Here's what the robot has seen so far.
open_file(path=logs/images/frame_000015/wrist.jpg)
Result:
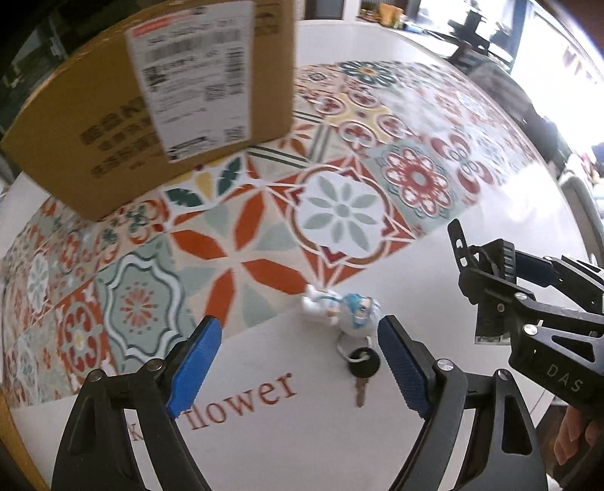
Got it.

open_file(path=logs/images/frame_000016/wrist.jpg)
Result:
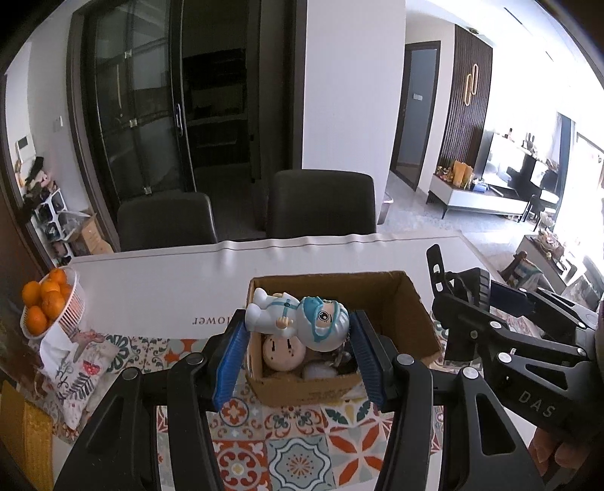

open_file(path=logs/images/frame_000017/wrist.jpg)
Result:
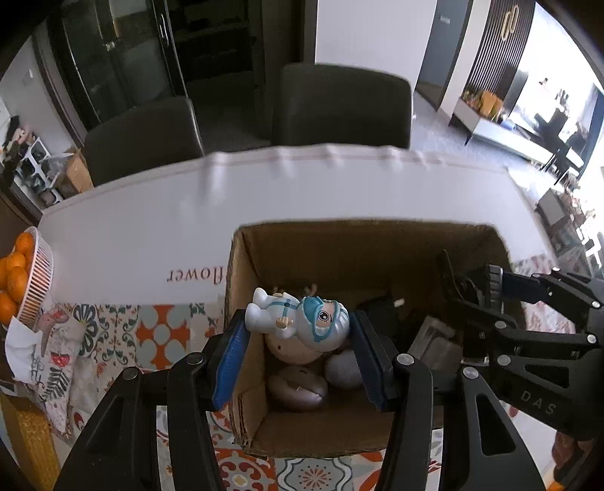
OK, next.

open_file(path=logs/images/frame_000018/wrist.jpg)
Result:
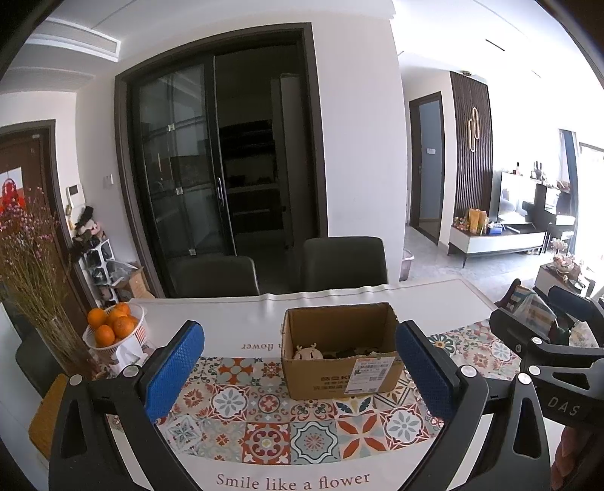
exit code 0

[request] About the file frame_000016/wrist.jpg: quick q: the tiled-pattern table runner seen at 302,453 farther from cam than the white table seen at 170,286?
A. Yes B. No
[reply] B
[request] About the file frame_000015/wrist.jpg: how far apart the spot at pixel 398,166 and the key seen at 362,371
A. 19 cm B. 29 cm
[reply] A
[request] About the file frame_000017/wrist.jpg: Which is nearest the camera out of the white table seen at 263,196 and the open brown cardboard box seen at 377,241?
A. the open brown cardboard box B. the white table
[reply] A
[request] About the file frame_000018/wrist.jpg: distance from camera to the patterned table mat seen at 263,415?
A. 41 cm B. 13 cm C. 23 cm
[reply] A
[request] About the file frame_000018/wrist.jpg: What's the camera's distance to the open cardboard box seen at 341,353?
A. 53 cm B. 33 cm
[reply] A
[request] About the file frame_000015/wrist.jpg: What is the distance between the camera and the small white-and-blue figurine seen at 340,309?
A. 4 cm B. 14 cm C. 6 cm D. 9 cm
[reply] B
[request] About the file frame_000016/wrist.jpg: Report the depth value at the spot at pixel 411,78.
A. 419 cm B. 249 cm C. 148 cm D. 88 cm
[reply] B
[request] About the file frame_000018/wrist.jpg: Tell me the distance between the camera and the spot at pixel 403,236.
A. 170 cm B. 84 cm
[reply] A
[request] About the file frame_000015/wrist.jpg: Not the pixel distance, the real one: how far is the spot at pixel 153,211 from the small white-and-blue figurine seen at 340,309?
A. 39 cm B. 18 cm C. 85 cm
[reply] B
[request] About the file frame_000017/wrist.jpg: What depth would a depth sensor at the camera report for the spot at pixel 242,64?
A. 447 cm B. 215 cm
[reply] B
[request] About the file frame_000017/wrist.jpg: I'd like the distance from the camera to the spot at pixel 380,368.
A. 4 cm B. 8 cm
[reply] B
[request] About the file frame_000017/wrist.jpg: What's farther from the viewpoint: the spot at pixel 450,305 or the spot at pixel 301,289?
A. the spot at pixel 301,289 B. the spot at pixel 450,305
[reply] A
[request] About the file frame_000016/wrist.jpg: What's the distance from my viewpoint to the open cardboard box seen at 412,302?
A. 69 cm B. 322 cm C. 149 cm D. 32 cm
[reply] D
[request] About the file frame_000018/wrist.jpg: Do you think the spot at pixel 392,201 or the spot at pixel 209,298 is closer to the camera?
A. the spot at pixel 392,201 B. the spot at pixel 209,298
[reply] B
